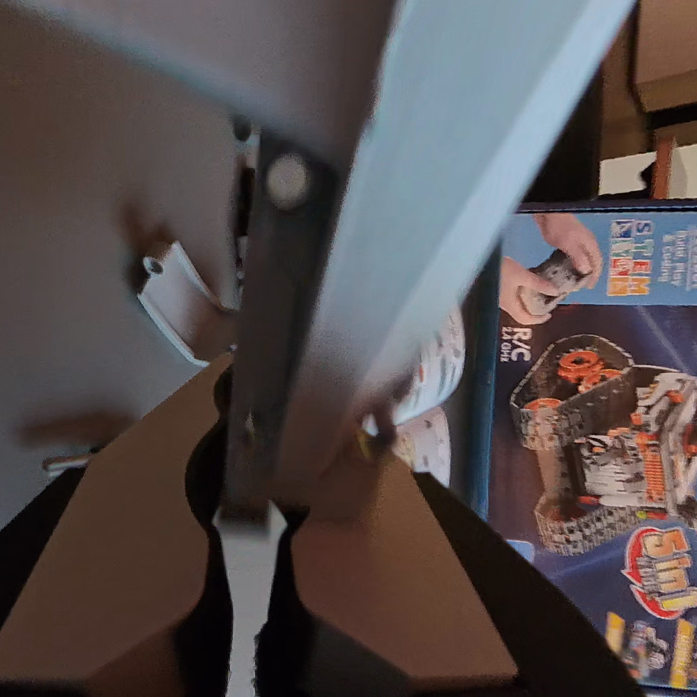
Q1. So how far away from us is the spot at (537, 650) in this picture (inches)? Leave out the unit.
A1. 2.7

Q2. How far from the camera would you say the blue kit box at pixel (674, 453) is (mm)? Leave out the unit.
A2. 395

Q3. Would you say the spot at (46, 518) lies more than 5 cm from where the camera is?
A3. yes

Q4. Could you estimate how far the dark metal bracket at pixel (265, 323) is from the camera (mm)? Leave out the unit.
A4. 68

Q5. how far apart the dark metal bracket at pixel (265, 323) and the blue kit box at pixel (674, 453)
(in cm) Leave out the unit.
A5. 39.8

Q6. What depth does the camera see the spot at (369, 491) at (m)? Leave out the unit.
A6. 0.088

